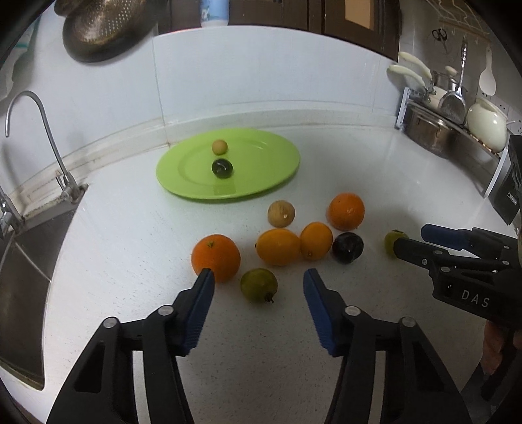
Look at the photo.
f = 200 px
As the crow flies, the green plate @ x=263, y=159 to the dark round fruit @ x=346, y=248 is 196 millimetres.
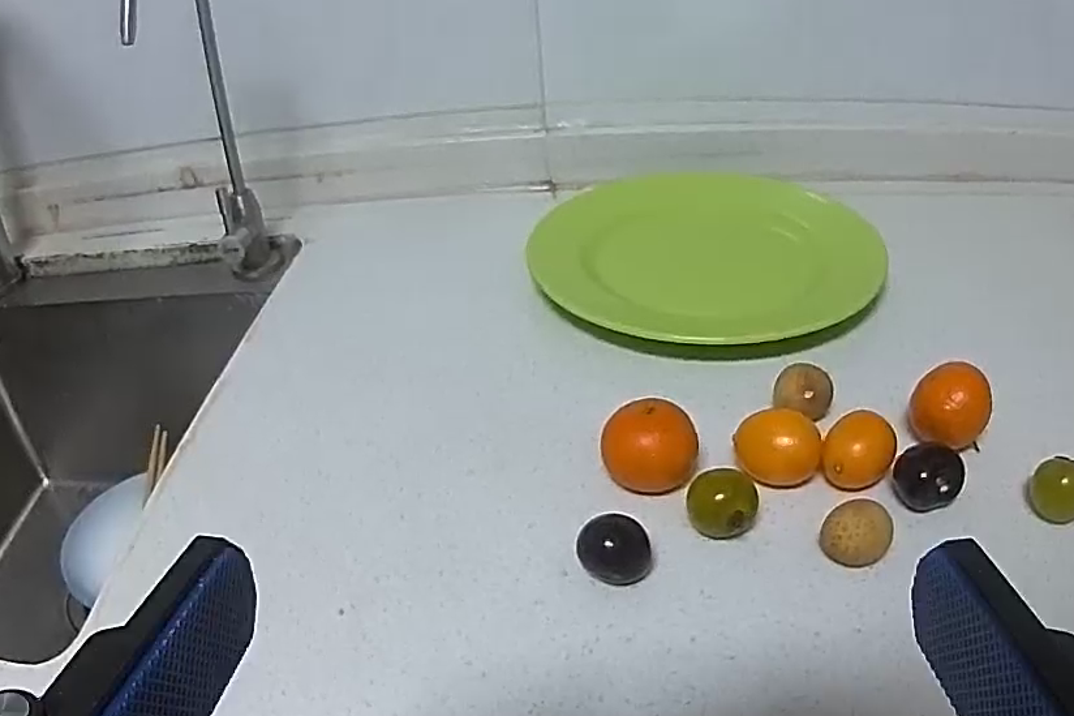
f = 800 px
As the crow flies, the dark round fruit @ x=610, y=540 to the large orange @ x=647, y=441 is 51 millimetres.
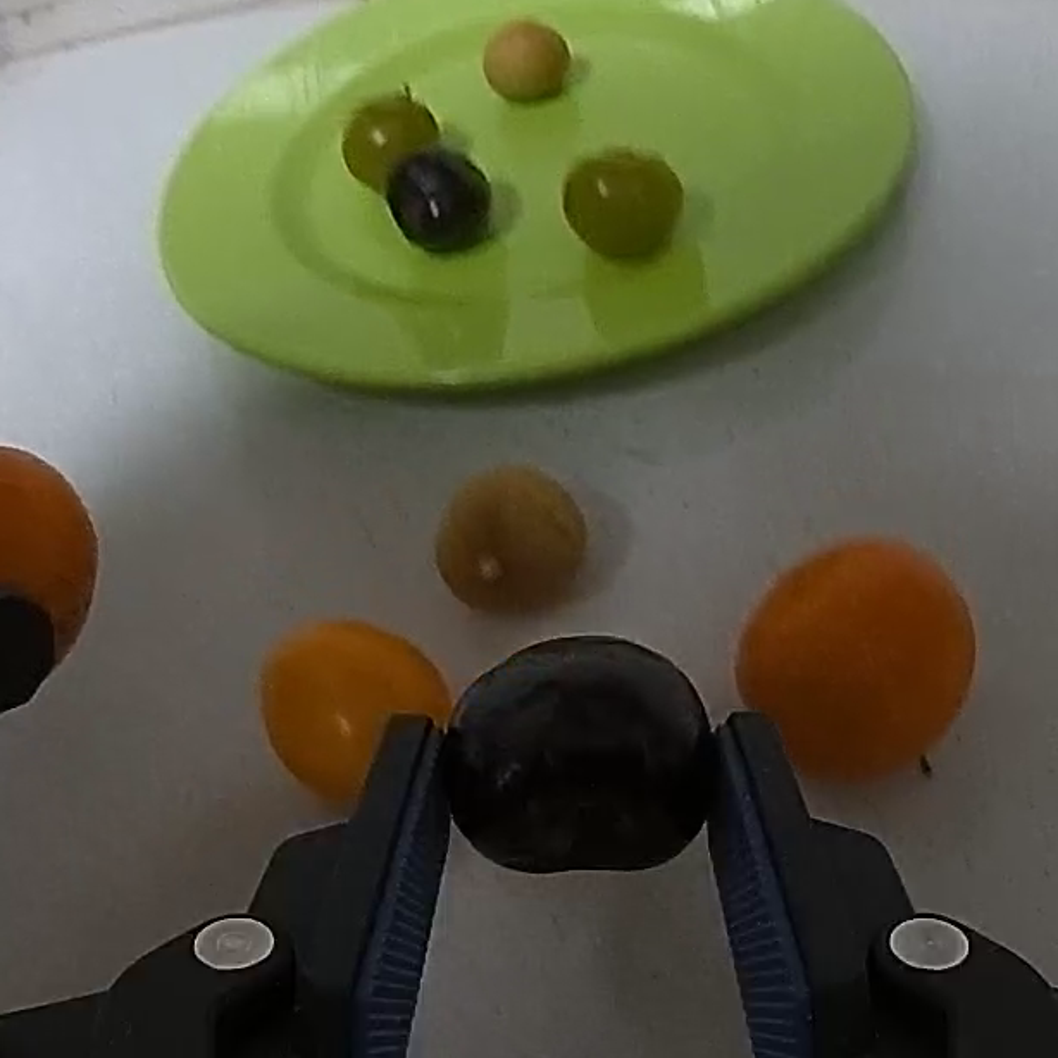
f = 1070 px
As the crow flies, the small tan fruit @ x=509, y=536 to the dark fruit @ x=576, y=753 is 88 millimetres.
